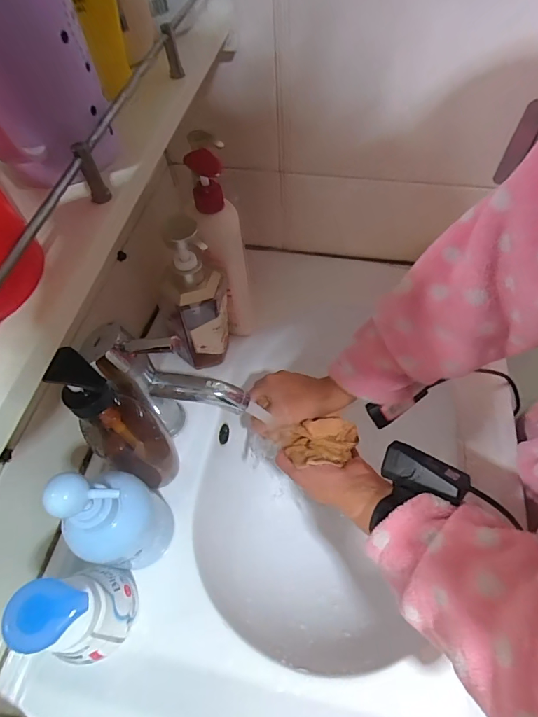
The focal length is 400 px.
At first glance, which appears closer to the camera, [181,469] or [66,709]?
[66,709]

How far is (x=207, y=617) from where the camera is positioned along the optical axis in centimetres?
41.4

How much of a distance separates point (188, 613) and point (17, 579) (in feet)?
0.559

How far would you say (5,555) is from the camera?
1.273 feet

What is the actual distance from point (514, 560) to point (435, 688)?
0.586 ft

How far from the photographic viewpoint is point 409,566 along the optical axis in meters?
0.316

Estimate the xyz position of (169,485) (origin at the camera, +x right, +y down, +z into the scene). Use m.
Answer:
(-0.120, 0.153, 0.482)

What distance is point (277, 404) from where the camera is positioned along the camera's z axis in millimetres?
461

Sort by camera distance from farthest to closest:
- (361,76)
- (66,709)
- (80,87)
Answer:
(361,76) → (66,709) → (80,87)

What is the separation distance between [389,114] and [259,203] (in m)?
0.209

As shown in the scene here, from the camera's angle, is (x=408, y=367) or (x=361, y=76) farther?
(x=361, y=76)

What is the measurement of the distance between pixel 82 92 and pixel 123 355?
0.702 ft

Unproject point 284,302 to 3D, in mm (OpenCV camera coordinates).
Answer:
(25, -94, 667)

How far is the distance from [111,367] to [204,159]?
21.9 cm

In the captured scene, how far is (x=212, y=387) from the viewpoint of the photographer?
0.420m

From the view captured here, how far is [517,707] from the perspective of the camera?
244mm

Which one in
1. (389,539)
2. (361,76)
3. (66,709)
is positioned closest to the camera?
(389,539)

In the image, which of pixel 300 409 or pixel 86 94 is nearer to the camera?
pixel 86 94

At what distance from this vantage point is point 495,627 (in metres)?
0.257

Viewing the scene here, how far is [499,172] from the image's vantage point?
481mm

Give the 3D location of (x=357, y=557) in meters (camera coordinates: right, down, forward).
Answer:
(0.116, 0.262, 0.525)

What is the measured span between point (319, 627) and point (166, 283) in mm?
431

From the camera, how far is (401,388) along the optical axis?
0.418 metres
